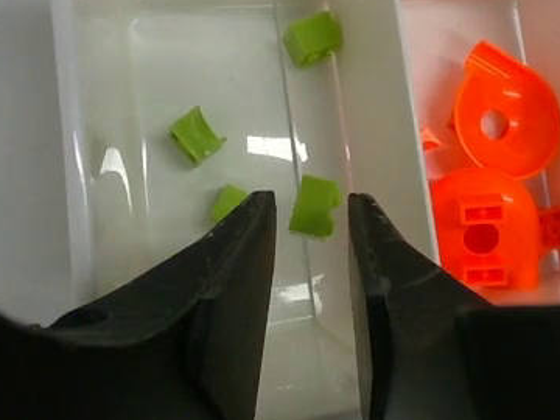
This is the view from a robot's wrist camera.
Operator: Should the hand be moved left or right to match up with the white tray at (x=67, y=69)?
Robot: left
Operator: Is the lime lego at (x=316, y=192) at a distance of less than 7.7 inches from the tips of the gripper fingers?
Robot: Yes
